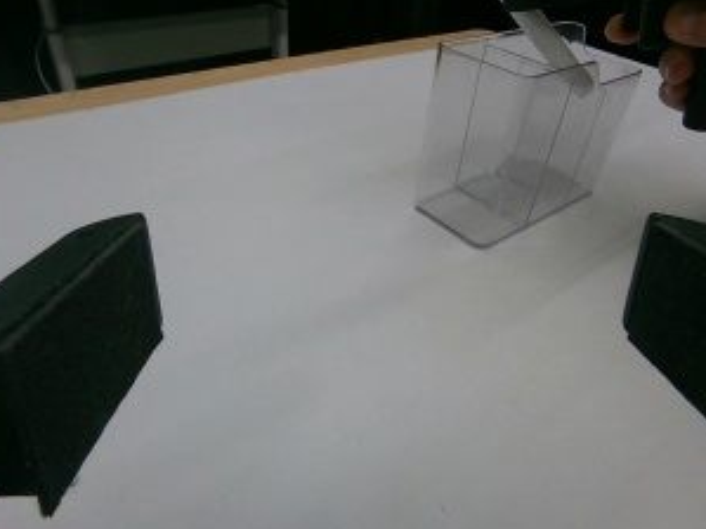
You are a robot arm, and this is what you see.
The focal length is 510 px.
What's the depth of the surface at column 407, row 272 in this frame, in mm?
~286 millimetres.
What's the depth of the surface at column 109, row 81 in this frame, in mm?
~1731 millimetres.
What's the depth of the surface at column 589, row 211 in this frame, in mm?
~350 millimetres.
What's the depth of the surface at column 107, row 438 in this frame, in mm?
~198 millimetres.
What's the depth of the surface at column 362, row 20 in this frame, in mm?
~2350 millimetres.
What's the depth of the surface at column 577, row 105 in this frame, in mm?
~279 millimetres.
